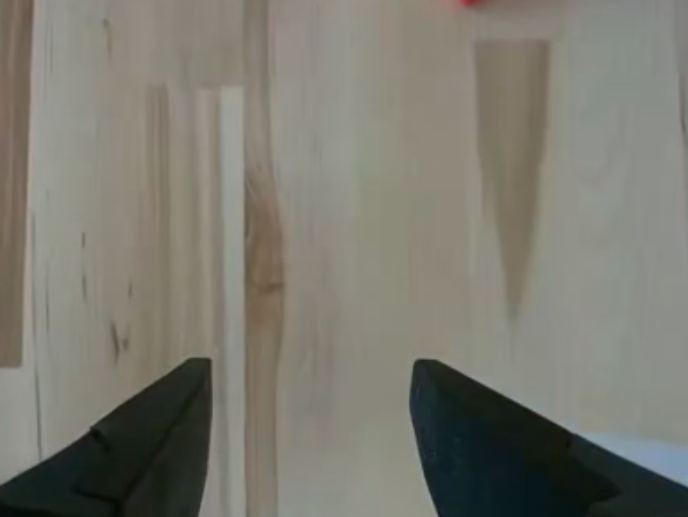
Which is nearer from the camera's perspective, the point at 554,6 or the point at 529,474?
the point at 529,474

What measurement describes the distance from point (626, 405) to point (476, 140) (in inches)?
4.63

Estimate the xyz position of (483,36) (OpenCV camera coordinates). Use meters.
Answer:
(0.055, -0.090, 0.248)

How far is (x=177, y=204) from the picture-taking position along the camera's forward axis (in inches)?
8.86

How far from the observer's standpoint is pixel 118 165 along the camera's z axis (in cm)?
22.4

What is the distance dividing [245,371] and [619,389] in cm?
14.4

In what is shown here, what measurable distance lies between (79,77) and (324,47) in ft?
0.330

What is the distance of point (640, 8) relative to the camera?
0.256 meters

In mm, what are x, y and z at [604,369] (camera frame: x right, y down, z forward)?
(99, 43, 235)

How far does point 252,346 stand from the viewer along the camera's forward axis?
0.221m

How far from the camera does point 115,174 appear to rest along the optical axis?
8.81 inches

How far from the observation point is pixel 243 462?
21.5 centimetres

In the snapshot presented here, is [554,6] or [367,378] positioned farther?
[554,6]

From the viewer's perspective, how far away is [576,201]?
24.3 cm

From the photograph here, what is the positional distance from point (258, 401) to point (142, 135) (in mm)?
116

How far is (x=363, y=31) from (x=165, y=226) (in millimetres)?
113

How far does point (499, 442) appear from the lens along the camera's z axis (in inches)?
3.05

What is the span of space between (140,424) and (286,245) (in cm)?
15.8

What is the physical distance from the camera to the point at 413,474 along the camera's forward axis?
0.222m

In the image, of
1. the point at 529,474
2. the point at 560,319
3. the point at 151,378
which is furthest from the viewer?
the point at 560,319

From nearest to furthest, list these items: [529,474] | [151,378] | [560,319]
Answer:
[529,474], [151,378], [560,319]

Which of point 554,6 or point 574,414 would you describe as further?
point 554,6

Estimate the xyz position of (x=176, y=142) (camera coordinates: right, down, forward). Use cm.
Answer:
(-6.8, -4.7, 22.8)
